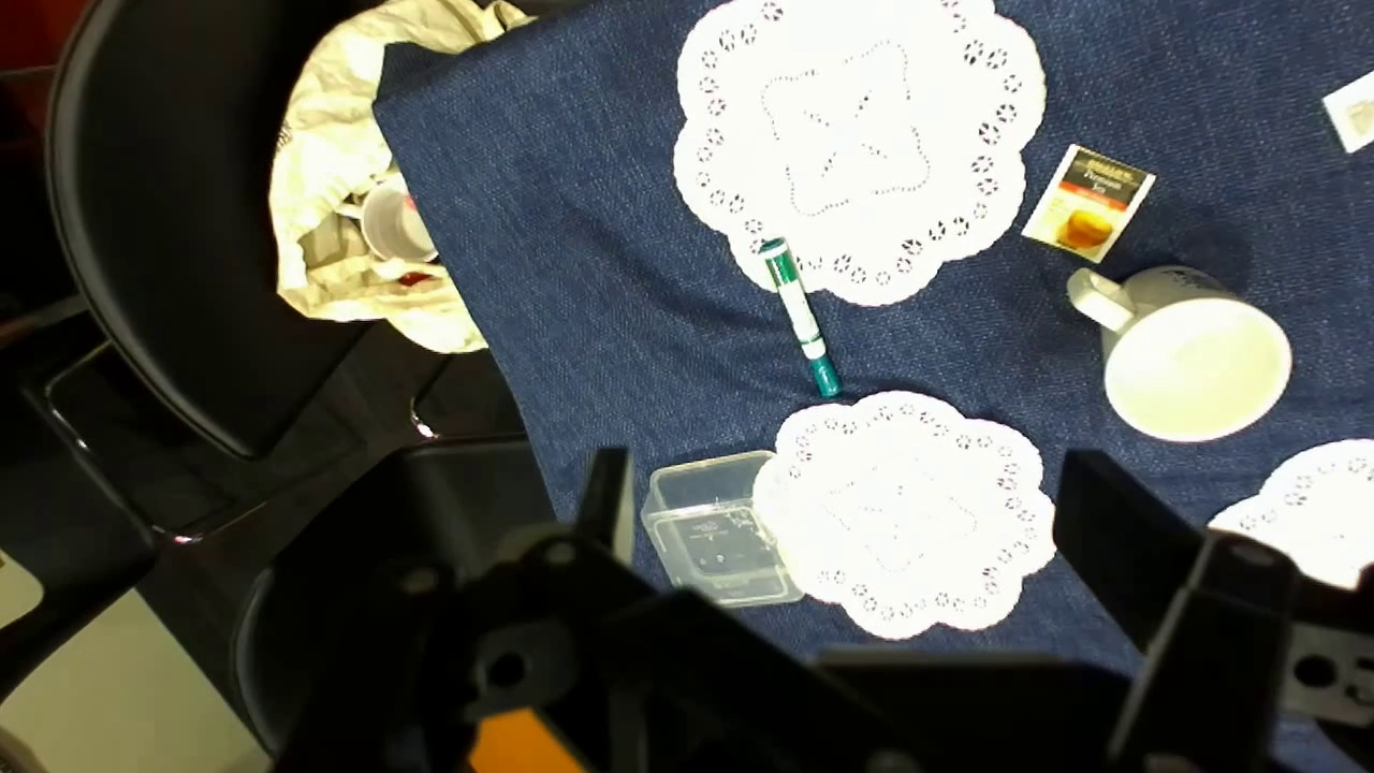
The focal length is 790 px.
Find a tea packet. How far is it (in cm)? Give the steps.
Location: (1090, 205)
Edges: (1049, 184), (1125, 225)
Size in the image = √((1125 - 1049)² + (225 - 184)²) = 86 px
Real size ≈ 5.8 cm
Distance = focal length · real size / size in the image = 790 · 5.8 / 86 = 53.3 cm
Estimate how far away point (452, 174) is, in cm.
63.0
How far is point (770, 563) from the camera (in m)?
0.675
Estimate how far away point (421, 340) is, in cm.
89.4
